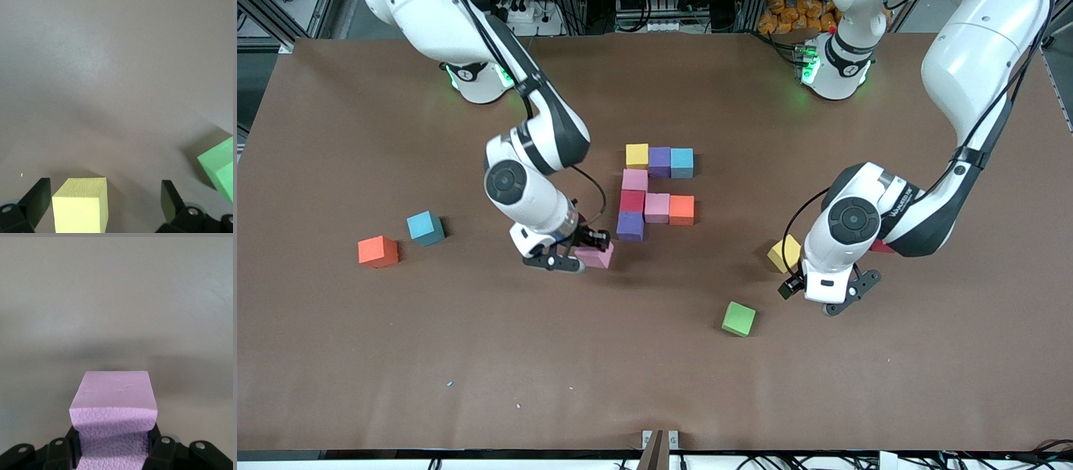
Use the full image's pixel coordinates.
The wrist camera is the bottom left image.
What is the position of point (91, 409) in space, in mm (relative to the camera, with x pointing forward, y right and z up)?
(119, -15, -36)

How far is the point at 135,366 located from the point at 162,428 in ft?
0.33

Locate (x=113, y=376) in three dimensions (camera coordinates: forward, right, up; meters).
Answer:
(0.165, -0.002, -0.020)

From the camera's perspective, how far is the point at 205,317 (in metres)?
0.23

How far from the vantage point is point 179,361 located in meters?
0.25

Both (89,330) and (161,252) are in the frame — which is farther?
(89,330)

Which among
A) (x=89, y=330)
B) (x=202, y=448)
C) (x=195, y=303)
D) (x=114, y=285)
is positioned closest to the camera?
(x=202, y=448)

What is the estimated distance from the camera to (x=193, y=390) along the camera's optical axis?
250 mm

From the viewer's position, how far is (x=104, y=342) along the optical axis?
273 mm

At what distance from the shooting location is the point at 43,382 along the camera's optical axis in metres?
0.32

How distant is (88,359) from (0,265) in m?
0.20

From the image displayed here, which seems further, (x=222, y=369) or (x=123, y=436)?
(x=222, y=369)

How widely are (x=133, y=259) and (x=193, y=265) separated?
7.6 cm

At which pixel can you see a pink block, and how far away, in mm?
(113,400), 127 mm

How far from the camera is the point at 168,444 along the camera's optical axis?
0.11 m

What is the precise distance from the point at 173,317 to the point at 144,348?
0.187 ft

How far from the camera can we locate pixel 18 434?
351mm

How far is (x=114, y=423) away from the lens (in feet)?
0.40
